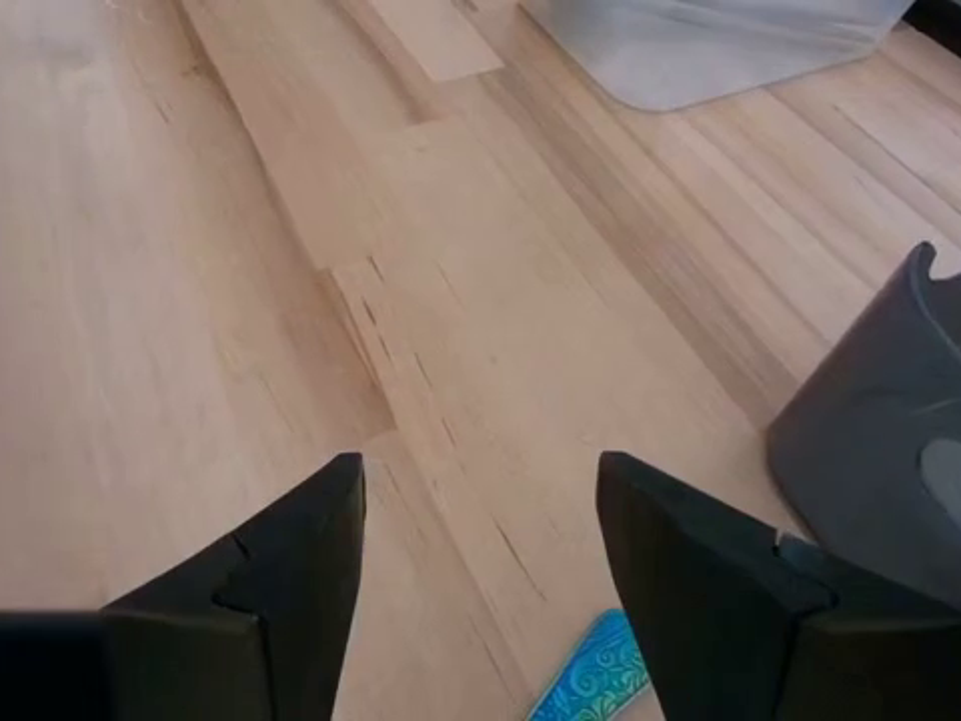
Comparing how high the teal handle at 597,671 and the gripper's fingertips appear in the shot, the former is lower.
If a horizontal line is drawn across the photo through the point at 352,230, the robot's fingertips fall below it.
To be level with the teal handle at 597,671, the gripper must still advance 4.0 cm.
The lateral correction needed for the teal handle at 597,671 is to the right.
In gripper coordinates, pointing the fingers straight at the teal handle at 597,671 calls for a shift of 3.5 cm to the right and 8.5 cm down.
